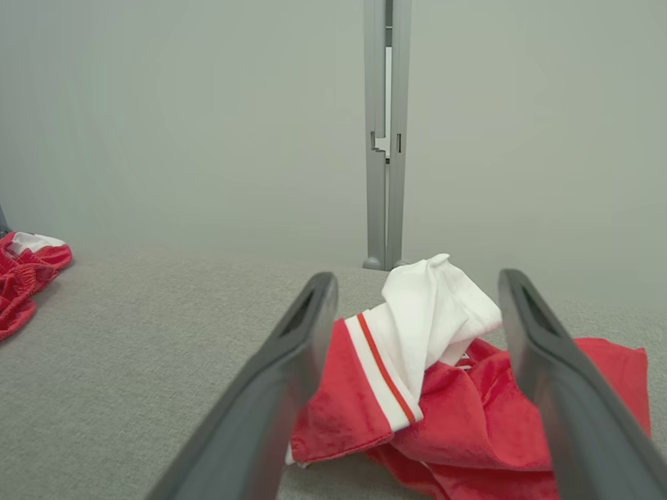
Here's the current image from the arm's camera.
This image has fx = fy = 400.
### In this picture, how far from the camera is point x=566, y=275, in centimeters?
72.9cm.

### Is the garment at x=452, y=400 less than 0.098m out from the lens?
No.

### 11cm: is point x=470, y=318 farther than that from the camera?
Yes.

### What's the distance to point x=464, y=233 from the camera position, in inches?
30.4in.

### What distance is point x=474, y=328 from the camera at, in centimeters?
25.4cm.

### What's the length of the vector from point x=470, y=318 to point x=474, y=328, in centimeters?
0.7cm.

